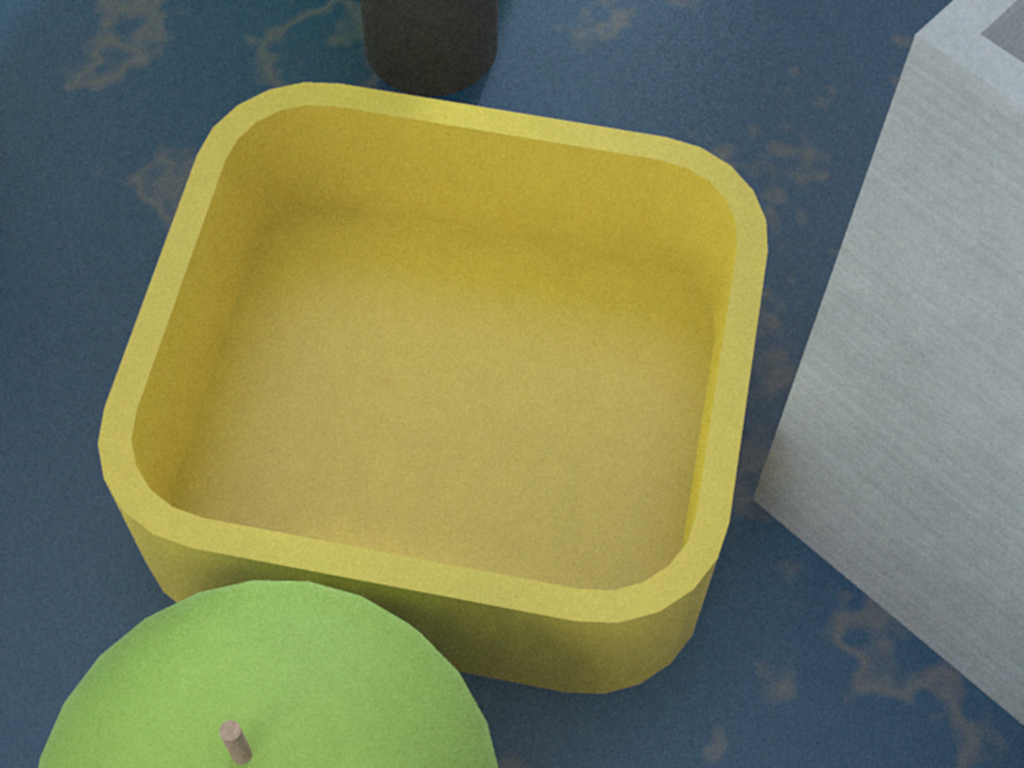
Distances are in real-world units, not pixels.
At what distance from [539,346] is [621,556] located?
43 millimetres

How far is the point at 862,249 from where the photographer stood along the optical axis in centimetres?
20.2

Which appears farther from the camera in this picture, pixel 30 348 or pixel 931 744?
pixel 30 348

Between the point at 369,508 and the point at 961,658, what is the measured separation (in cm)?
10.2

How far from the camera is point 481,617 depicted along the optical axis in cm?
23.4

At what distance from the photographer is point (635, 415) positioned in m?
0.279

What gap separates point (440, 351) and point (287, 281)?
32 mm

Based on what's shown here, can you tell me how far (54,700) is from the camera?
0.255 metres

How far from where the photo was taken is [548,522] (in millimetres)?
268

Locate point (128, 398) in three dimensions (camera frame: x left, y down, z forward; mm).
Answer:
(60, 2, 245)

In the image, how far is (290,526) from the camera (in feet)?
0.877

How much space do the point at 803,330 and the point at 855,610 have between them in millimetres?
55

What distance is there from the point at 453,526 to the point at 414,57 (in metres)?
0.097

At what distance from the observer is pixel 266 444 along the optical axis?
0.902 ft

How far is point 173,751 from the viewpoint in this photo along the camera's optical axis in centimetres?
19.3

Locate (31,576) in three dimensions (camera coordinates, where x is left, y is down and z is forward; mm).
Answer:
(81, 33, 266)

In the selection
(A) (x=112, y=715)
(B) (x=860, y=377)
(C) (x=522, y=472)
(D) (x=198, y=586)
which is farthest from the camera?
(C) (x=522, y=472)

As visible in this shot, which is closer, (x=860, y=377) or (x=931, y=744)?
(x=860, y=377)

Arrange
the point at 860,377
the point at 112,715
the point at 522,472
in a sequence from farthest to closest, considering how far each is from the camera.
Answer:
the point at 522,472
the point at 860,377
the point at 112,715

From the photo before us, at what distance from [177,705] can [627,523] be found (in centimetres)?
9.7

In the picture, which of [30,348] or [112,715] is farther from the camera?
[30,348]

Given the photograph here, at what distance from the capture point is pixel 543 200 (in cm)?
28.5

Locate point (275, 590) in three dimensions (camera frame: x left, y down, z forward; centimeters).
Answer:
(3.2, 2.8, 21.3)
